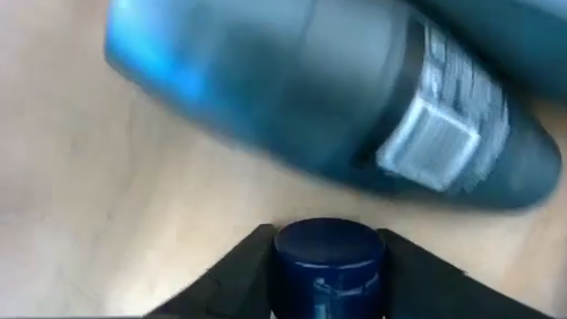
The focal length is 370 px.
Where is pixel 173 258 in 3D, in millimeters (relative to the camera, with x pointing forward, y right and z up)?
(114, -34, -31)

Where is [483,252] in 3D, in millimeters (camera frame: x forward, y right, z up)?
(119, 67, -31)

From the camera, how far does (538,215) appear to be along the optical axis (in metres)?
0.120

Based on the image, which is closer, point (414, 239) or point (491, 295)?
point (491, 295)

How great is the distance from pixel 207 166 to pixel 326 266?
1.99 inches

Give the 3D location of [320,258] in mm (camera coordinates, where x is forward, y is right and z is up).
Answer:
(84, 9, -23)

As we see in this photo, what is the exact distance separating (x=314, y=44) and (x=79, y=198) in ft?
0.283

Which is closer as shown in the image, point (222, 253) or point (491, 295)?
point (491, 295)

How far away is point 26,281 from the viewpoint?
0.112 m

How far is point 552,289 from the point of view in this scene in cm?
12.1

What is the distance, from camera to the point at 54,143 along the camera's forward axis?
0.361 ft

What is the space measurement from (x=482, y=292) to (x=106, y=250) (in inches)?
4.07

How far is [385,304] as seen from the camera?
89 millimetres

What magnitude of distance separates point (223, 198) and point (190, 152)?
1.7 centimetres

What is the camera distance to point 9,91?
0.108 meters

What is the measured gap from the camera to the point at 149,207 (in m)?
0.113

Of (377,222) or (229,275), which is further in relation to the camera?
(377,222)

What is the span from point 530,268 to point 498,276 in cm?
1.1

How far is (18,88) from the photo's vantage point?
0.109 meters

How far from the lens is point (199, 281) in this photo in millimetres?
70

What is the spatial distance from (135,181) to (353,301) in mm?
73
